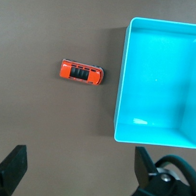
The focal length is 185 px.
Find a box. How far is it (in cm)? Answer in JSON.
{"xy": [164, 83], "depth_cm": 55.9}
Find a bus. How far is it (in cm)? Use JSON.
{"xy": [81, 72], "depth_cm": 50.2}
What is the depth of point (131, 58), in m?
0.55
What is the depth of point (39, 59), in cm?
54.6
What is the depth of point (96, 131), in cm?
59.2
